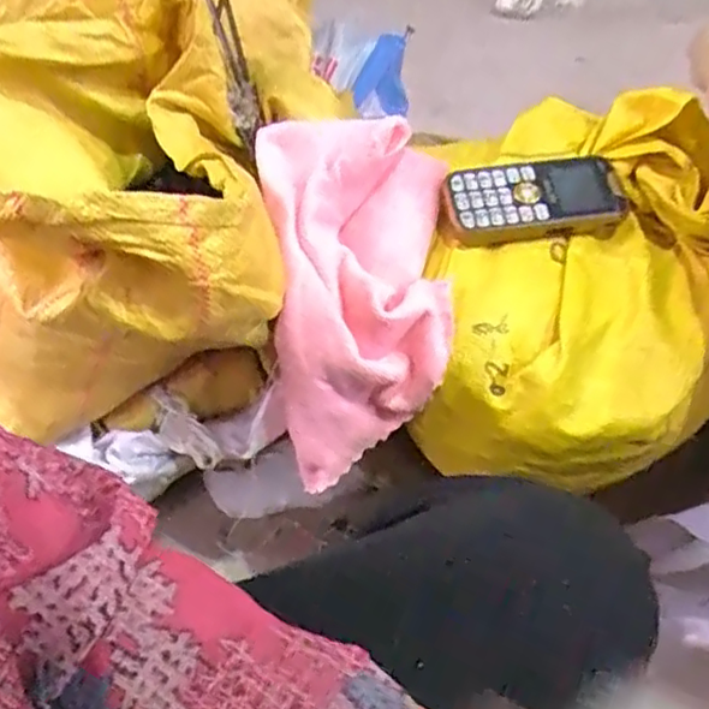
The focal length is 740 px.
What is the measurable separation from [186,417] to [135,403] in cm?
4.1

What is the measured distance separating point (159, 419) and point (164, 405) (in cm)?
1.2

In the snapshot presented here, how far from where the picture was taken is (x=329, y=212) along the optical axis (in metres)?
0.499

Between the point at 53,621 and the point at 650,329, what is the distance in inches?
15.99

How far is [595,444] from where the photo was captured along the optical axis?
0.483m

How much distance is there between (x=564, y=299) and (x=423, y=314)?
0.098 meters

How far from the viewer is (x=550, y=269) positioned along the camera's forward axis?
0.525 metres

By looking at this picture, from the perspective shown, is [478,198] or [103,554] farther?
[478,198]

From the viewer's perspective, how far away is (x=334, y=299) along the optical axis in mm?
482

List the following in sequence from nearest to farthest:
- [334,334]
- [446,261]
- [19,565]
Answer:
[19,565] → [334,334] → [446,261]

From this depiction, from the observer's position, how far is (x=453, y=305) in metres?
0.501

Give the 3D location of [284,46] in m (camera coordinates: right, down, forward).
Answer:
(-0.061, -0.264, 0.639)

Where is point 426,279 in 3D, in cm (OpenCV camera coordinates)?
(4.8, -5.1, 50.3)

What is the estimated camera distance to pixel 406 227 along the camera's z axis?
0.511m

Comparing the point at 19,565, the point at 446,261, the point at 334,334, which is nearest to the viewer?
the point at 19,565

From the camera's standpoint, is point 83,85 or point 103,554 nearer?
point 103,554

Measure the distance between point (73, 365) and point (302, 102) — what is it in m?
0.249

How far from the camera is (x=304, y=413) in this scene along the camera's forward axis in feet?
1.657

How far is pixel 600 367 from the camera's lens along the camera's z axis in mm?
489

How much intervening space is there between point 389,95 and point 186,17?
332 millimetres

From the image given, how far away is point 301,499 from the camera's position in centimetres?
82.2

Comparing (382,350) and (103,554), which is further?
(382,350)

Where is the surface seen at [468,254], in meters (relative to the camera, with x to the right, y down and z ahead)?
(0.080, -0.071, 0.527)
